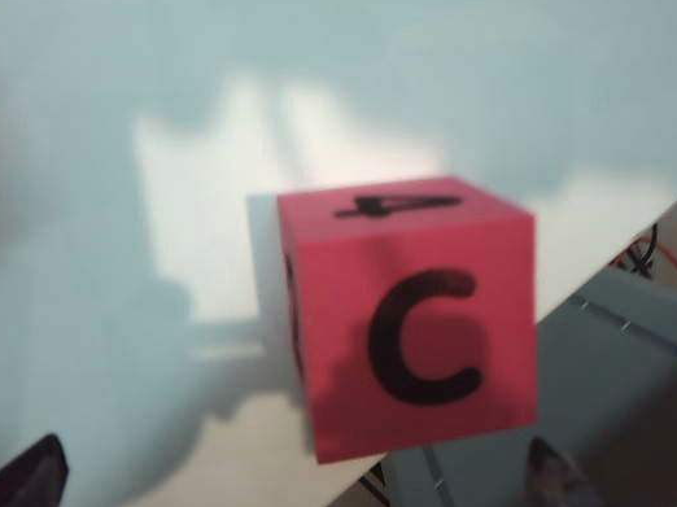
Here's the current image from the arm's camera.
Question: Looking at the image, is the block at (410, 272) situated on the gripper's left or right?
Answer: right

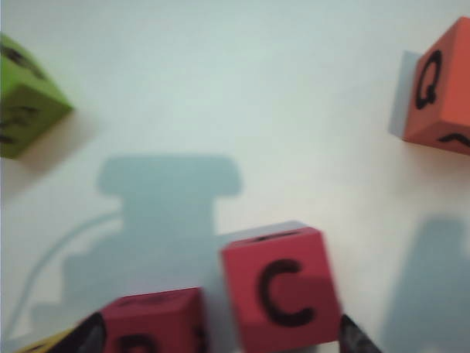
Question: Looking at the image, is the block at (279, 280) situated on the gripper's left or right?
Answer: right

